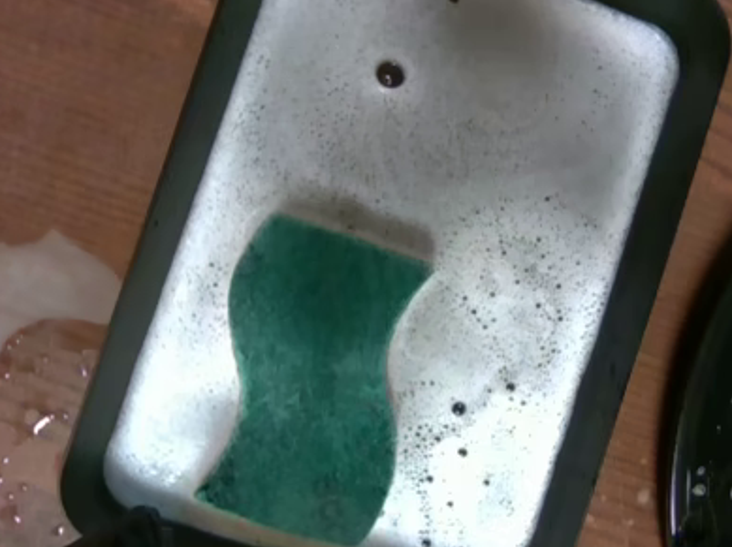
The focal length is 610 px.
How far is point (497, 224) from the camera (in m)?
0.254
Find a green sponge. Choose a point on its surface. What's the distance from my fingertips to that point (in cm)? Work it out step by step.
Where the fingertips would meet: at (414, 544), depth ≈ 9.5 cm
Green sponge: at (315, 373), depth ≈ 24.5 cm
Forward = object depth - fingertip depth = 24.5 - 9.5 = 15.0 cm
Right of the fingertips ≈ -4.1 cm
Down from the fingertips ≈ -1.6 cm
Straight-line distance = sqrt(forward^2 + right^2 + down^2) = sqrt(15.0^2 + (-4.1)^2 + (-1.6)^2) = 15.6 cm
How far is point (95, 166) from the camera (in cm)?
24.3
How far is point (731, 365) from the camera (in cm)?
27.8
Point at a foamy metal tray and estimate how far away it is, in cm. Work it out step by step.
Position in the image: (569, 158)
Edge pixels: (157, 188), (638, 340)
Apparent size = sqrt((638 - 157)^2 + (340 - 188)^2) = 504 px
Physical size ≈ 20.0 cm
Distance = focal length * physical size / apparent size = 610 * 20.0 / 504 = 24.2 cm
